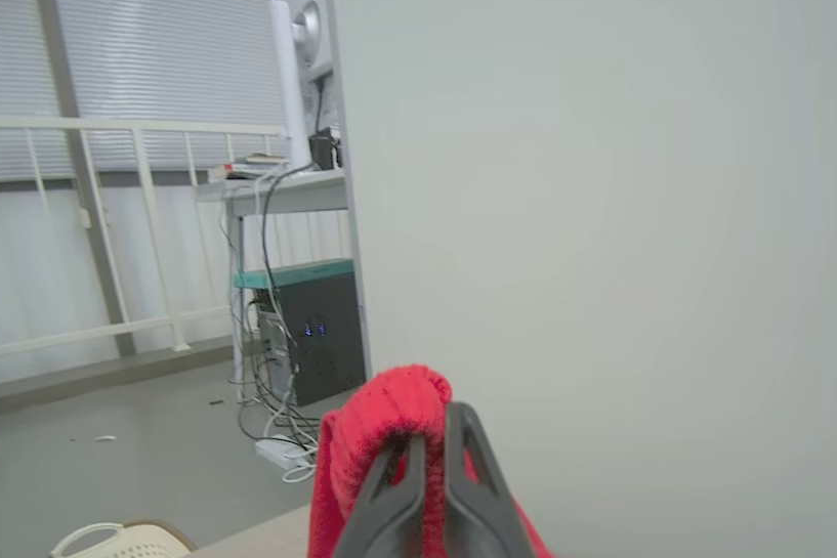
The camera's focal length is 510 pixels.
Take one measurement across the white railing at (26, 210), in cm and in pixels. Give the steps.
True span ≈ 69.6 cm
Edges: (26, 118), (26, 351)
Span in pixels = 351 - 118 = 233 px
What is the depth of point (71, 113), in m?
1.460
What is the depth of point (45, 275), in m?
1.562
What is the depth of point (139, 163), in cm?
157.5
